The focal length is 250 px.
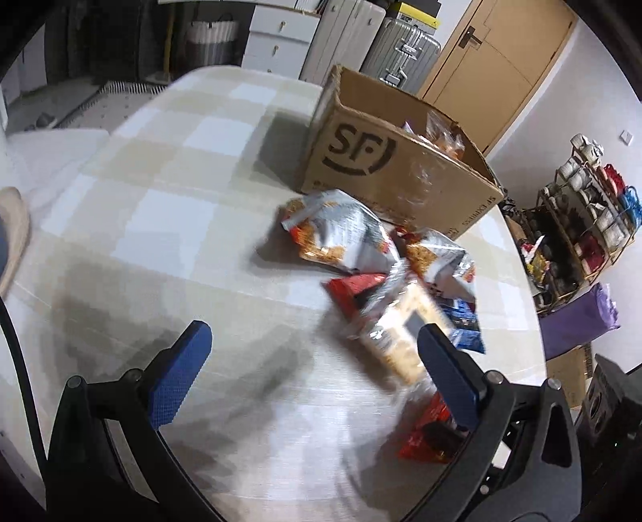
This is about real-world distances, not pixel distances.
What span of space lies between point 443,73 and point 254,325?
2.436 m

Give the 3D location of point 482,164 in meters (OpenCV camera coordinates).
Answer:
(0.199, -0.107, 0.230)

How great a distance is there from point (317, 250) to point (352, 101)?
0.242 m

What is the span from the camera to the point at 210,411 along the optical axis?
11.7 cm

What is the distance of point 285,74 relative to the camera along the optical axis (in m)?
1.231

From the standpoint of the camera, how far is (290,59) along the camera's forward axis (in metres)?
1.139

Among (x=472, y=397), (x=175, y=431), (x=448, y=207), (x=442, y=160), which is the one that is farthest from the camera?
(x=448, y=207)

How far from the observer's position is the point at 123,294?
0.132 m

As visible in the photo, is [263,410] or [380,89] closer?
[263,410]

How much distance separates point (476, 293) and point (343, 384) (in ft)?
0.682

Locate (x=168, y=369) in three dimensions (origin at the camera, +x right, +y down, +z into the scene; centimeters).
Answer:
(-5.0, 4.0, 6.6)

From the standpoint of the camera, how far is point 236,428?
0.116 m

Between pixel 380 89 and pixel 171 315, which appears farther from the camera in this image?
pixel 380 89

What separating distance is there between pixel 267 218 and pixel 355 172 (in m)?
0.086

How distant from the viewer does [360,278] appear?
0.611 feet

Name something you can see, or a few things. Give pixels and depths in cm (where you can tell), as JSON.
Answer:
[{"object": "cracker pack", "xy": [401, 337], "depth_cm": 14.7}, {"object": "shoe rack", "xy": [590, 209]}]

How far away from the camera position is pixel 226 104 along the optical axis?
294 mm

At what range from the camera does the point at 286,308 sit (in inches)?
6.74
